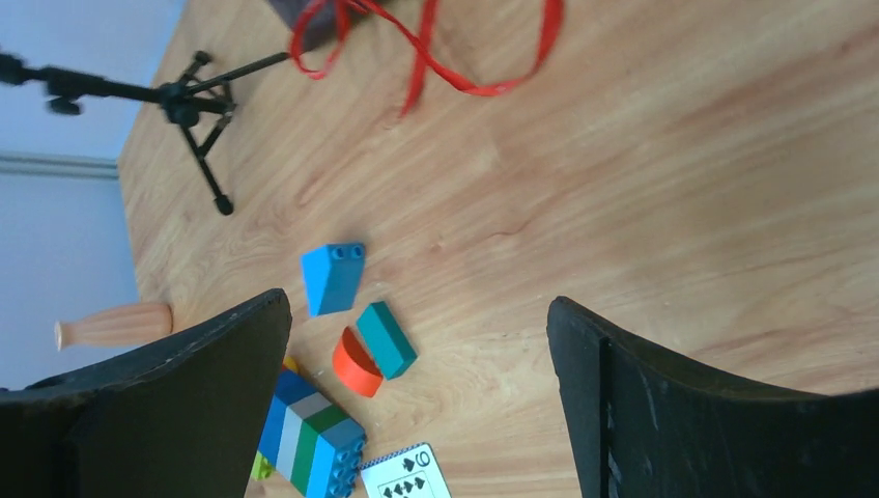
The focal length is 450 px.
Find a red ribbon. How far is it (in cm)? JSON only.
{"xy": [450, 75], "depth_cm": 25.6}
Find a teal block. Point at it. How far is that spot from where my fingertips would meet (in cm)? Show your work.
Where the fingertips would meet: at (417, 300), depth: about 14.9 cm
Teal block: at (383, 334), depth: about 30.7 cm
Ahead = object depth - fingertip depth = 30.7 - 14.9 = 15.8 cm
Right of the fingertips: about -3.0 cm
Down from the fingertips: about 4.3 cm
Total distance = sqrt(ahead^2 + right^2 + down^2) = sqrt(15.8^2 + (-3.0)^2 + 4.3^2) = 16.6 cm
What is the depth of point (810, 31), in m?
0.159
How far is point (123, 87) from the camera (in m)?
0.387
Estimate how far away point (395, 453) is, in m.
0.322
